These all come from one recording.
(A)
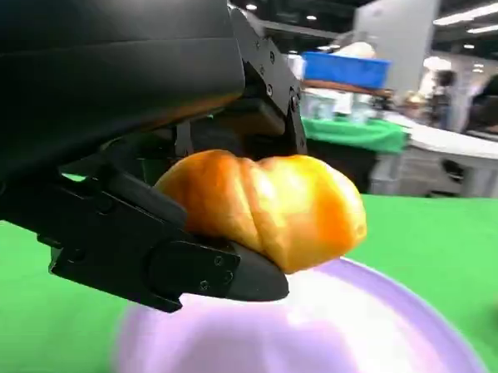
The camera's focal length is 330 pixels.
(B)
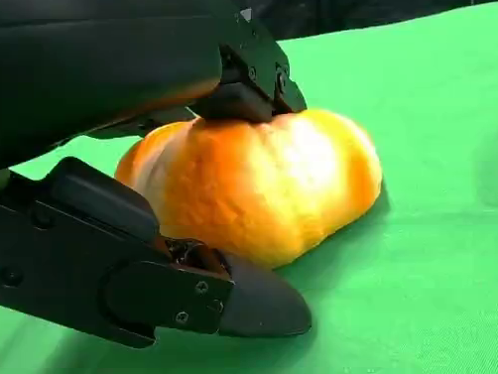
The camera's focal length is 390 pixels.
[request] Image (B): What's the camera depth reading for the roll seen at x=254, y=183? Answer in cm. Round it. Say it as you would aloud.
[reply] Twelve centimetres.
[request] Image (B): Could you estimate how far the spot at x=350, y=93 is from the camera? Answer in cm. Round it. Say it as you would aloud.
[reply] Twenty-eight centimetres.
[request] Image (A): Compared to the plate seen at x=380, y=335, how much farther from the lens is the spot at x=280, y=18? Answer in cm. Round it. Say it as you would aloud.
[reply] Four hundred forty-one centimetres.
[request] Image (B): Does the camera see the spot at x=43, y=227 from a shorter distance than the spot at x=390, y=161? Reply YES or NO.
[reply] YES.
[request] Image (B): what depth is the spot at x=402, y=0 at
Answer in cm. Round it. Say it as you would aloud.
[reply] Sixty-eight centimetres.
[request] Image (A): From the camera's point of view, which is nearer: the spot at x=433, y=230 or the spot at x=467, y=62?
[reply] The spot at x=433, y=230.
